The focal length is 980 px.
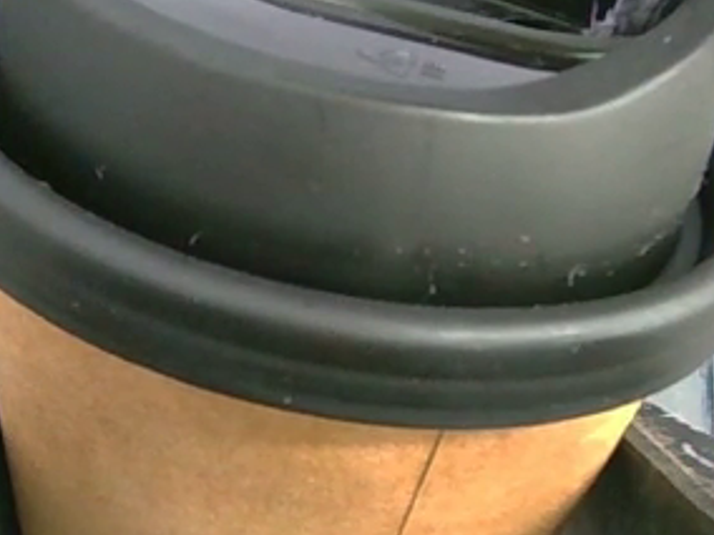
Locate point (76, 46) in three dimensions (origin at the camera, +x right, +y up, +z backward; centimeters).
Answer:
(-2.1, 1.7, -7.4)

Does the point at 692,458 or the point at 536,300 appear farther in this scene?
the point at 692,458

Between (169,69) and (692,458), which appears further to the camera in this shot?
(692,458)

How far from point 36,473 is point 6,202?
0.121ft

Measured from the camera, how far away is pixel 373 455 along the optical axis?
8.0cm

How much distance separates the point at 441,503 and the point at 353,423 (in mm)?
18

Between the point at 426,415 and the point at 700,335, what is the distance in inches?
0.97

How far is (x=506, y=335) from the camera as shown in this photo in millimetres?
72

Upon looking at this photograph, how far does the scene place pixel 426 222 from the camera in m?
0.073

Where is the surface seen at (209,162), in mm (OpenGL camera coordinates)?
(-11, 8, -71)

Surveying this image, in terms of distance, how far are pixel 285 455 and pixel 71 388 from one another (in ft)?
0.064

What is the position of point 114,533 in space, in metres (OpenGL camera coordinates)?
(-0.024, -0.026, -0.094)

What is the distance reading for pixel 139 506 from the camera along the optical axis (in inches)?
3.53

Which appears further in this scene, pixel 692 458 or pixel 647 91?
pixel 692 458

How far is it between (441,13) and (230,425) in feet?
0.128

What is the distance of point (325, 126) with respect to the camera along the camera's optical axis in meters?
0.069

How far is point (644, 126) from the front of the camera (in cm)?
7.7

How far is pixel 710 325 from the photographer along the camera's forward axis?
81 mm

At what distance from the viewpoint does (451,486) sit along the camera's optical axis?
0.278ft

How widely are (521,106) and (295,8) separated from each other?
22 millimetres

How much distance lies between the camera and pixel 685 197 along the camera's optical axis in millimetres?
88
